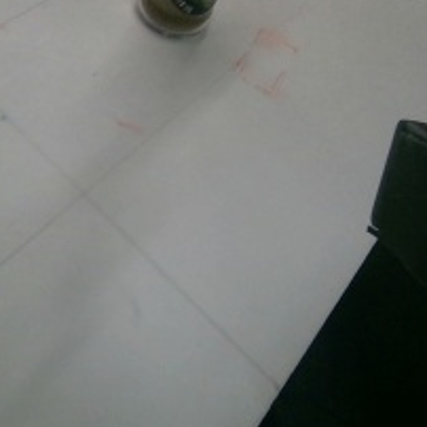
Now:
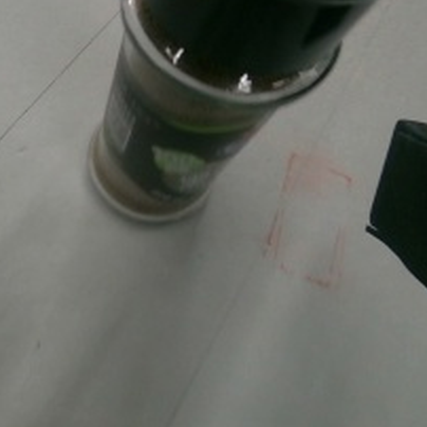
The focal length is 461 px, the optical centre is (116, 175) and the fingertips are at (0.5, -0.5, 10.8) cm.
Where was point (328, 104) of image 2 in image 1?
[291, 11]
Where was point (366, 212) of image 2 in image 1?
[303, 68]
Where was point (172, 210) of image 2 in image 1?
[185, 26]
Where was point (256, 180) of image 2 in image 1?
[237, 35]
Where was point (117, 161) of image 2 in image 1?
out of view
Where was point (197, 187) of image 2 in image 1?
out of view
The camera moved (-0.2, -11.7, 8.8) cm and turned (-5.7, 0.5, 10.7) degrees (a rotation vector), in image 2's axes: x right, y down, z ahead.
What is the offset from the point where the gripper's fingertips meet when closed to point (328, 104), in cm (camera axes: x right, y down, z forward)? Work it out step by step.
In image 1: (291, 11)
Lens distortion: small
With the camera's turn undone = (291, 11) rotated by (5.7, -0.5, -10.7) degrees = (255, -73)
Shift in y = -73 - 104 = -177 px
Pixels from centre = -73 - 175 = -248 px
Depth = (focal length · move down - pixels from centre · move ahead) / shift = (461 · (-11.7) - (-248) · 8.8) / (-177) = (-5393.7 - (-2182.4)) / (-177) = -3211.3 / (-177) = 18.1 cm
Right of the camera = (x - centre x) · depth / focal length = (328 - 116) · 18.1 / 461 = 8.3 cm
Down from the camera = (y - centre y) · depth / focal length = (104 - 175) · 18.1 / 461 = -2.8 cm
Offset = (right, down, depth) - fingertips = (8.3, -2.8, 18.1) - (0.5, -0.5, 10.8) = (7.8, -2.3, 7.3) cm
Is that point where the fingertips would close? no
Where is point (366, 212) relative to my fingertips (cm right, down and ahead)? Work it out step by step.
In image 1: (303, 68)
Lens distortion: small
With the camera's turn undone = (303, 68) rotated by (5.7, -0.5, -10.7) degrees = (276, -15)
Shift in y = -15 - 212 = -227 px
Pixels from centre = -15 - 175 = -190 px
Depth = (focal length · move down - pixels from centre · move ahead) / shift = (461 · (-11.7) - (-190) · 8.8) / (-227) = (-5393.7 - (-1672)) / (-227) = -3721.7 / (-227) = 16.4 cm
Right of the camera = (x - centre x) · depth / focal length = (366 - 116) · 16.4 / 461 = 8.9 cm
Down from the camera = (y - centre y) · depth / focal length = (212 - 175) · 16.4 / 461 = 1.3 cm
Offset = (right, down, depth) - fingertips = (8.9, 1.3, 16.4) - (0.5, -0.5, 10.8) = (8.4, 1.8, 5.6) cm
Is that point where the fingertips would close? no
